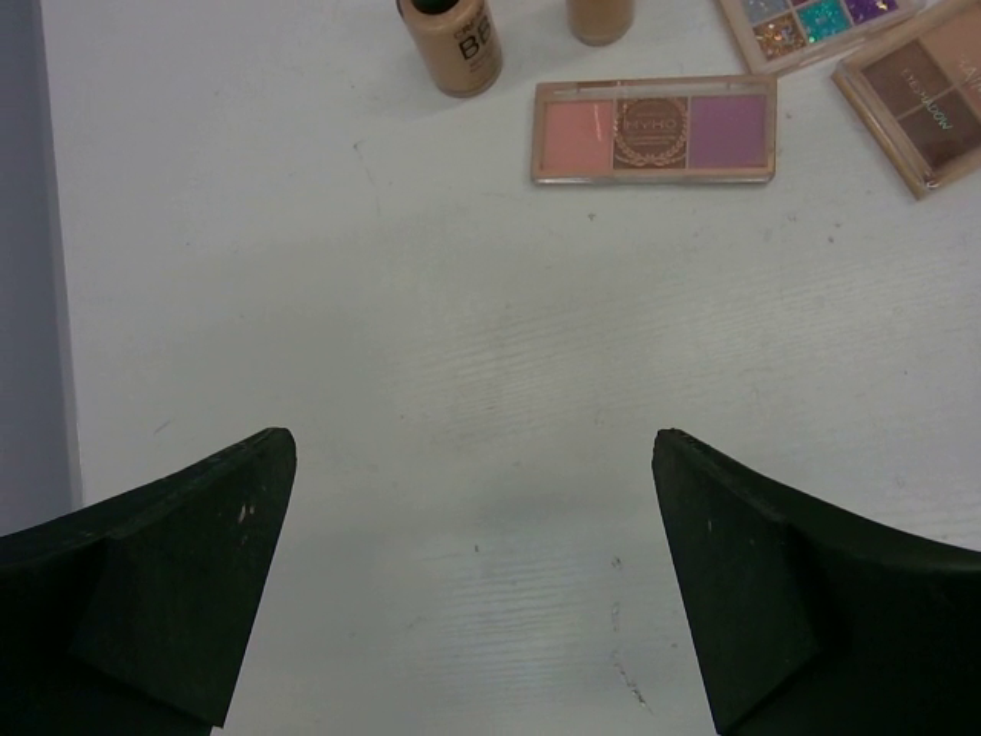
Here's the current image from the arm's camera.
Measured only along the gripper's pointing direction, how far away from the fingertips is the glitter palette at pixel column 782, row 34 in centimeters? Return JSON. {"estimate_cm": 19.8}
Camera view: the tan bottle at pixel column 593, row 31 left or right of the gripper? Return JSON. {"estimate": "right"}
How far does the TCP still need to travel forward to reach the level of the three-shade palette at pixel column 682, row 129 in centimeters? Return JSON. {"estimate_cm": 16.8}
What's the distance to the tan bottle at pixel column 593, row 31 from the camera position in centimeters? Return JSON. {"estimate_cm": 26.9}
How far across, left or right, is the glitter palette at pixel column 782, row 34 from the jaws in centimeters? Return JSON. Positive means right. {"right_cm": 13.2}
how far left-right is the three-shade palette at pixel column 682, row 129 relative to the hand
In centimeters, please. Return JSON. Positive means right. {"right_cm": 8.9}
